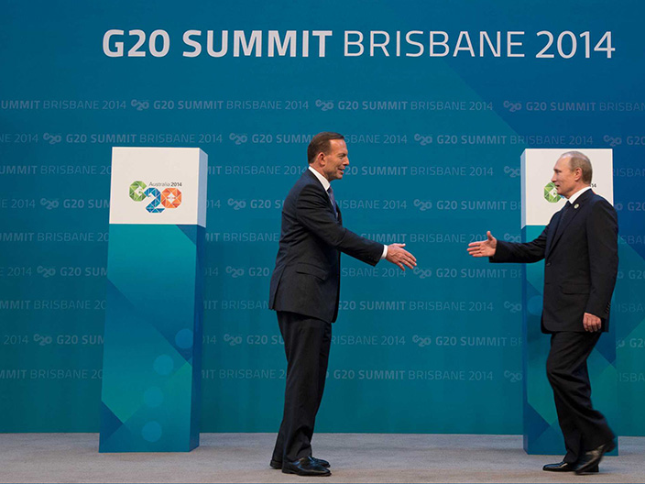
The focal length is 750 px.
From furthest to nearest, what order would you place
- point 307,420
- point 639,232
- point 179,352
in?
point 639,232
point 179,352
point 307,420

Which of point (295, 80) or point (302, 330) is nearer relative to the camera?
point (302, 330)

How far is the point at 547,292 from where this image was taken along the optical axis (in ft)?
12.1

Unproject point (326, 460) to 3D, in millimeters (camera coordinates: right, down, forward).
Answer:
(22, 1140, 3935)

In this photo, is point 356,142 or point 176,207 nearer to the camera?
point 176,207

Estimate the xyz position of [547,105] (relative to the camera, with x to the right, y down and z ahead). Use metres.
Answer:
(1.57, -0.95, 5.21)

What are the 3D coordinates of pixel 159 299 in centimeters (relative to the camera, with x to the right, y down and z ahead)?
(-89, 31, 417)

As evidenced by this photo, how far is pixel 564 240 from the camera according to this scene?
11.9ft

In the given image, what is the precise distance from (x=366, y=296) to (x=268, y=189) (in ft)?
3.31

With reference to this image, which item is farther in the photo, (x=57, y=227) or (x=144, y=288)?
(x=57, y=227)

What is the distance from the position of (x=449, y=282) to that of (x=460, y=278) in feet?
0.27

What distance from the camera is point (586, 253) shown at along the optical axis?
357cm

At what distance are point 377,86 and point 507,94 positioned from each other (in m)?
0.91

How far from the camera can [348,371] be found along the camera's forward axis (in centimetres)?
511

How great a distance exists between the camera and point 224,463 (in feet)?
12.4

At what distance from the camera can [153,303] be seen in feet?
13.7

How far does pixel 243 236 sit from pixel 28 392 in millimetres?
1779

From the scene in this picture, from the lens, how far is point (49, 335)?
5.19 metres

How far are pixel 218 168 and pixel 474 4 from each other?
2.15 m

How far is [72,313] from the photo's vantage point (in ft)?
17.1

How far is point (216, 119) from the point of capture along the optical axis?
5.31 meters

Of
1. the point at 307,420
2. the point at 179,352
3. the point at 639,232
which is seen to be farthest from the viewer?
the point at 639,232

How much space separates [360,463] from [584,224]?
5.33 ft
